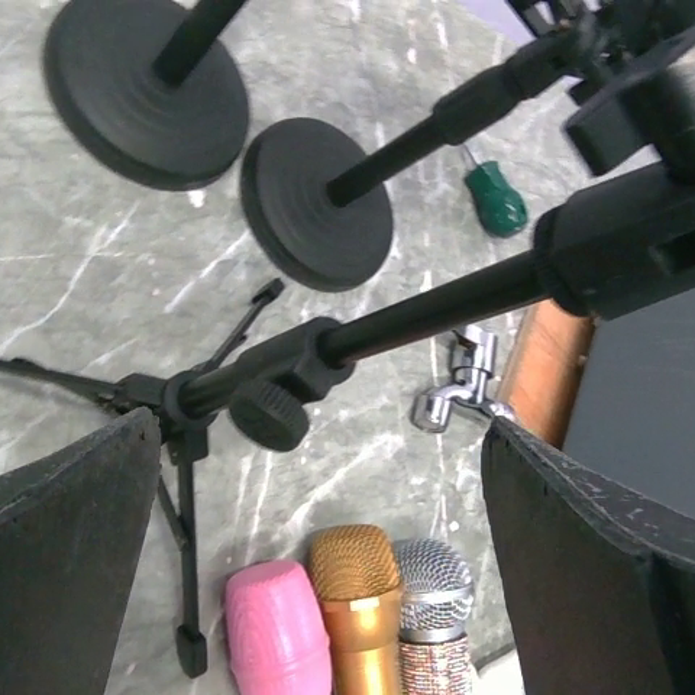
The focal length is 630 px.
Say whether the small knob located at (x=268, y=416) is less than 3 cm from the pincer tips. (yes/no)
Yes
